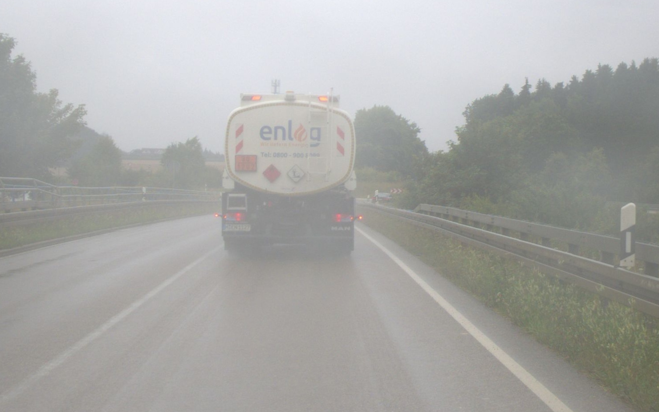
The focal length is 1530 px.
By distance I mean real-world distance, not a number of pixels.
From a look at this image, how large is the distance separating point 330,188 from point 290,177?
2.48ft

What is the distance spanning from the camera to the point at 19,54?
200 ft

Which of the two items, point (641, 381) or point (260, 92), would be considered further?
point (260, 92)

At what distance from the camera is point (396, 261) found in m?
27.4

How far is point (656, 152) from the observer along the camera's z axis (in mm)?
13231

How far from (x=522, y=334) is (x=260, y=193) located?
43.2 ft

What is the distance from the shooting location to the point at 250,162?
2747 cm

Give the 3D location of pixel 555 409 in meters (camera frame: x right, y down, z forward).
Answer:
(1.45, 1.30, 9.82)

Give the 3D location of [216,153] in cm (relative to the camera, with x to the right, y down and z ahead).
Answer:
(-202, -93, 2734)

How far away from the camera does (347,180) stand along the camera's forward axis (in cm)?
2734

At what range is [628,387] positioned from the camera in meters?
10.6

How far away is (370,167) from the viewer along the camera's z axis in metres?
27.5

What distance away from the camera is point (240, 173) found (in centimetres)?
2728

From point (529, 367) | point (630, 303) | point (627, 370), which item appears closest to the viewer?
point (627, 370)

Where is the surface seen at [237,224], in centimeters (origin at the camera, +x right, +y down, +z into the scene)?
(-164, 33, 2712)

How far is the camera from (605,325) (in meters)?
12.5

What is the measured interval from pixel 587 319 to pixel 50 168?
59.9m

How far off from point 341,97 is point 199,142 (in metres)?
2.67

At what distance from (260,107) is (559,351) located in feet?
49.4

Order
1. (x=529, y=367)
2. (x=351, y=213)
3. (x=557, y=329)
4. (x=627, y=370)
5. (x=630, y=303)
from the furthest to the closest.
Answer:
1. (x=351, y=213)
2. (x=557, y=329)
3. (x=630, y=303)
4. (x=529, y=367)
5. (x=627, y=370)

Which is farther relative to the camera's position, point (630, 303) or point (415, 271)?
point (415, 271)

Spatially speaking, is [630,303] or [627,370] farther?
[630,303]

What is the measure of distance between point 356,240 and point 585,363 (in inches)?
593
